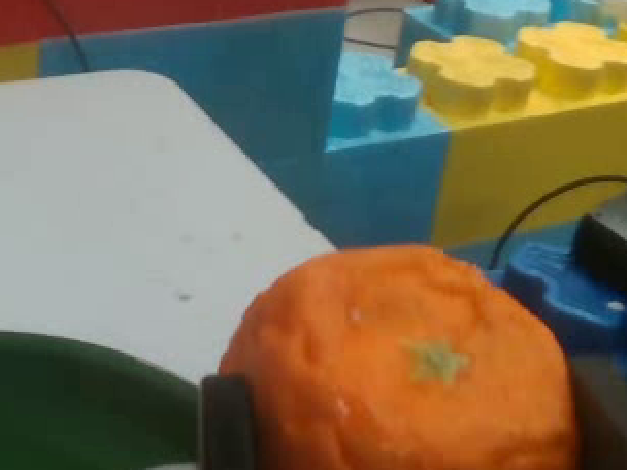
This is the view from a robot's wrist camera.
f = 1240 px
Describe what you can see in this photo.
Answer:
A bumpy orange fruit, or a model of one, is close to the camera between the dark fingers of a gripper, with part of a round dark green object at the lower left. Behind it are a white surface with rounded corners and large toy-like building blocks in blue, yellow and red. A few thin dark cables run through the background.
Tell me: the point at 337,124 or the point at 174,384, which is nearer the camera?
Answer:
point at 174,384
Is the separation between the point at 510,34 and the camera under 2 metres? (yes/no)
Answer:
yes
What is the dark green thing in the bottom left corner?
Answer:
It is part of a round, dark green object with a curved rim, possibly a bowl or plate.
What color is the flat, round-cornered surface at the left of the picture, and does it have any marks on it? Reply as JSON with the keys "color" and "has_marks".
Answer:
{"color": "white", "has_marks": true}
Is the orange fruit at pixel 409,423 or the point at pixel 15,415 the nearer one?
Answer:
orange fruit
